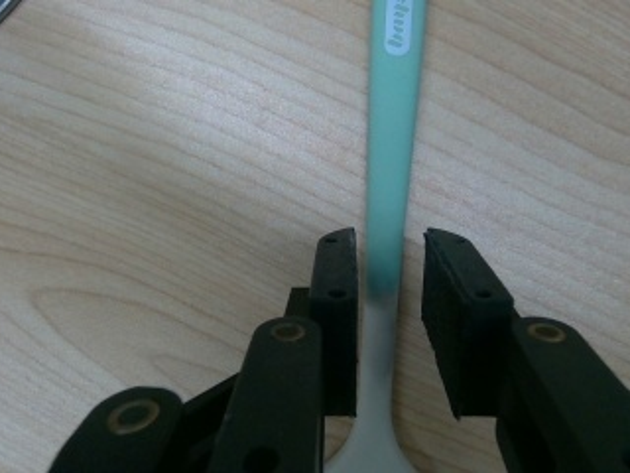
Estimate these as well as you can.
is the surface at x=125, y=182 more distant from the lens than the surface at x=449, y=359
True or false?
True
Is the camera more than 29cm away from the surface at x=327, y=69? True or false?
False
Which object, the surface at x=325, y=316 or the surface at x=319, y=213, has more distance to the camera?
The surface at x=319, y=213
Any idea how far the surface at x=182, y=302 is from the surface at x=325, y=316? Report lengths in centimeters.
6.7cm
